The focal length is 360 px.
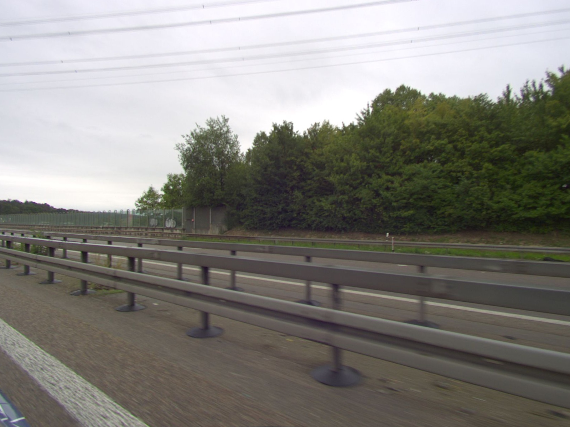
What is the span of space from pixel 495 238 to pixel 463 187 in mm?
4209

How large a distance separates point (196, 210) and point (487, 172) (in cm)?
3039

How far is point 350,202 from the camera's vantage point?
3196 centimetres

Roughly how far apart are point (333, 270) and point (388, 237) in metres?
14.7

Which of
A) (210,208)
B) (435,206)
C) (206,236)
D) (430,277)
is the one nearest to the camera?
(430,277)

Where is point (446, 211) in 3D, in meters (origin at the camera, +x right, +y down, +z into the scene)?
(12.43, -0.14, 27.93)

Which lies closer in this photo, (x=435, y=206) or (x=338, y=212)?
(x=435, y=206)

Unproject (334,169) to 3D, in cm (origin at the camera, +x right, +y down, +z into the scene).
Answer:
(443, -384, 3208)

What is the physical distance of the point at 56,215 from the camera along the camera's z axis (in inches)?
2740

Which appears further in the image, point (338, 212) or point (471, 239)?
point (338, 212)

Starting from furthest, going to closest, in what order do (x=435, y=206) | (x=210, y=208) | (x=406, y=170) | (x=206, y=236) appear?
(x=210, y=208) → (x=206, y=236) → (x=406, y=170) → (x=435, y=206)

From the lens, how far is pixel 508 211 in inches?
1012

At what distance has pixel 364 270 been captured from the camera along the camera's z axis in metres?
12.3

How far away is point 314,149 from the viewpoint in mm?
37667

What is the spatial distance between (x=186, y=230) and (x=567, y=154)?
35.8m

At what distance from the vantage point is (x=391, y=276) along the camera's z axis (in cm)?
1109

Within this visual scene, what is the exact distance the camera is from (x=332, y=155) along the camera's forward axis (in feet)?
107

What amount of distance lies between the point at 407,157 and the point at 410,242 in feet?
24.7

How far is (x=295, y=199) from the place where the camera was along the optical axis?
3783cm

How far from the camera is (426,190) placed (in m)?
28.9

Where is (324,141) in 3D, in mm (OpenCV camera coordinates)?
(4085, -7253, 37115)

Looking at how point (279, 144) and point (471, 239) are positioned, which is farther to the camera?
point (279, 144)

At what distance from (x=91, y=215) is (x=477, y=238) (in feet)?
184
